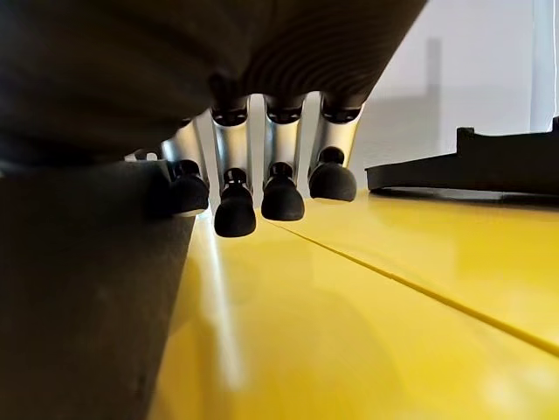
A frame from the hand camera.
A string stretched from pixel (377,346) to pixel (553,379) would measure 43 mm.
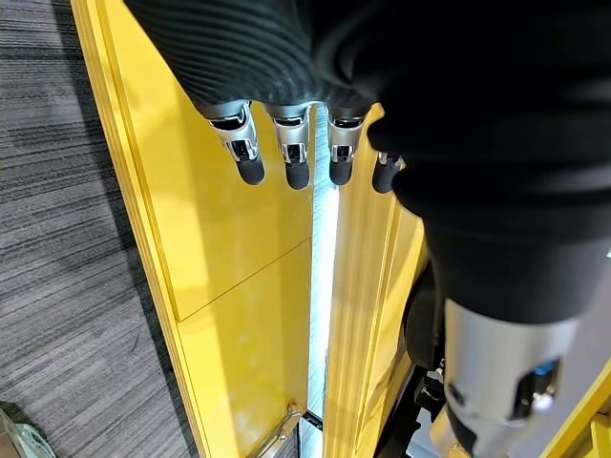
A string stretched from pixel (517,341) to pixel (223,257) would measure 562 mm.
